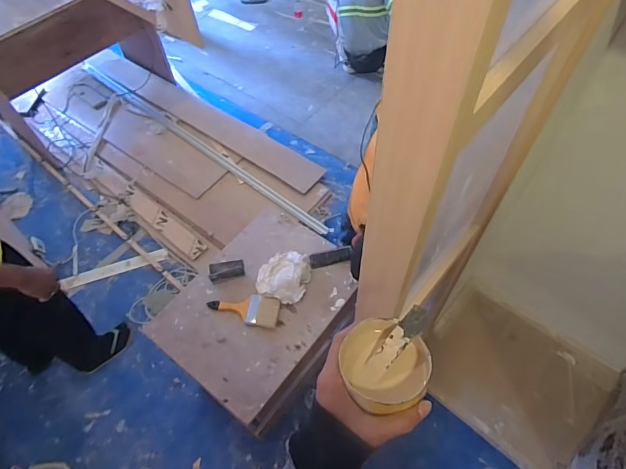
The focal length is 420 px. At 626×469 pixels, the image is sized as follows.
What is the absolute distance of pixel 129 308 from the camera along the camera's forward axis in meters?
2.035

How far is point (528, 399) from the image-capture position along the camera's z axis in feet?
5.771

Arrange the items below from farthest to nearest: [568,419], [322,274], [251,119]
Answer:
[251,119] → [568,419] → [322,274]

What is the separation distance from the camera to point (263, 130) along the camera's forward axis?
266.9 cm

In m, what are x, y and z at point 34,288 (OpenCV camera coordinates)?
(-0.808, 0.158, 1.208)

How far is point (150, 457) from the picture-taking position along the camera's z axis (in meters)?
1.686

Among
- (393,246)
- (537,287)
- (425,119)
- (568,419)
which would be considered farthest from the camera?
(537,287)

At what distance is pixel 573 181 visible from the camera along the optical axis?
5.861ft

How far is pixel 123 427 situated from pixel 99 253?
931 millimetres

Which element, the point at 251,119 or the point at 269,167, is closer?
the point at 269,167

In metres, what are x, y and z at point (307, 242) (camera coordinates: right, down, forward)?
(-0.018, 0.028, 1.492)

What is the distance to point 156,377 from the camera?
1.811 metres

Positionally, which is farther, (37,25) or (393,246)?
(37,25)

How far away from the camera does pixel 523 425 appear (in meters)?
1.719

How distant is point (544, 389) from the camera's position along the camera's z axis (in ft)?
5.816

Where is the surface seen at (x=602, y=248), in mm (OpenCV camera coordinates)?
(1256, 59, 1803)

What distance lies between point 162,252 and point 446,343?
58.19 inches

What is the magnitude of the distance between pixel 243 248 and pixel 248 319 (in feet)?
0.847

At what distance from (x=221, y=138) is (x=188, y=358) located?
1671mm

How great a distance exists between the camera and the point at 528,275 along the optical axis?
2.018m

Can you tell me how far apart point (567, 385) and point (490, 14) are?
198.4 centimetres

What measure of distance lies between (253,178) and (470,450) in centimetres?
171.1

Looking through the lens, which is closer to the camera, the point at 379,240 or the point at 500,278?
the point at 379,240
